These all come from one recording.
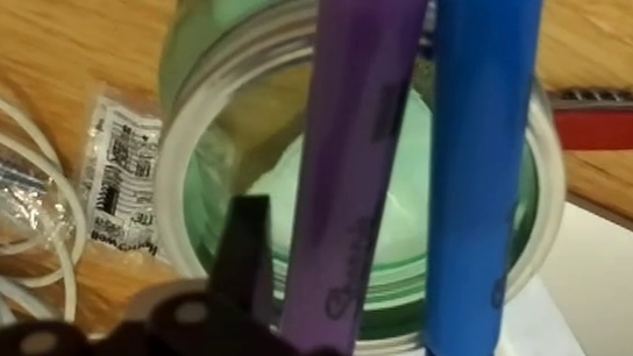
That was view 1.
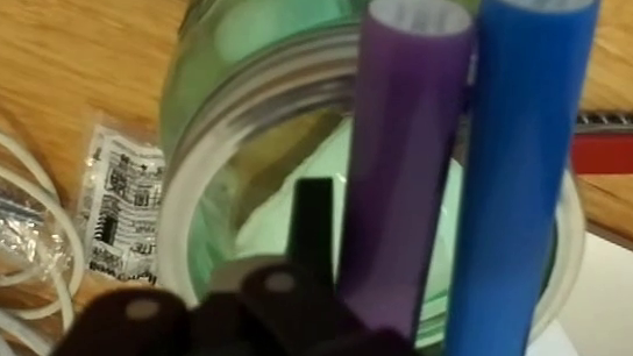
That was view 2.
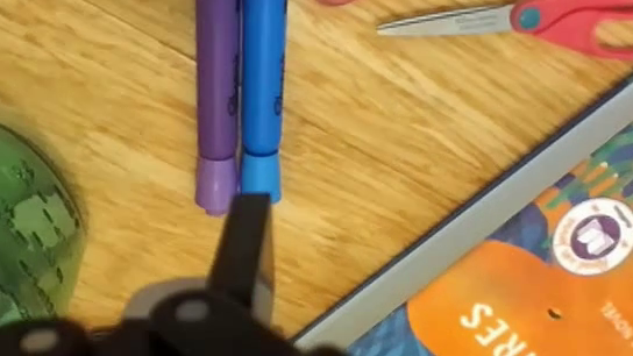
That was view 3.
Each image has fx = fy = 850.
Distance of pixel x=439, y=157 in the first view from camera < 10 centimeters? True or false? False
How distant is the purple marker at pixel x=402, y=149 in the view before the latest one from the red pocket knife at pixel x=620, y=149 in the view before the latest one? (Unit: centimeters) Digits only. 23.0
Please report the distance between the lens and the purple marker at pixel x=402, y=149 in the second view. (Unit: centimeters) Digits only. 13.3
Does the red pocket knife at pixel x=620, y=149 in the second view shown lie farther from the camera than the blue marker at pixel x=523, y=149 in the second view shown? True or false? True
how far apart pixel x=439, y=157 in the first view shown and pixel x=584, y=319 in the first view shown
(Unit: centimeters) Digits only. 27.7
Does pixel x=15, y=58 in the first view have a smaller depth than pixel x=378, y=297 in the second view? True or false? False
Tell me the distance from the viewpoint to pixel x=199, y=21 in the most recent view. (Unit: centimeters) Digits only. 33.0
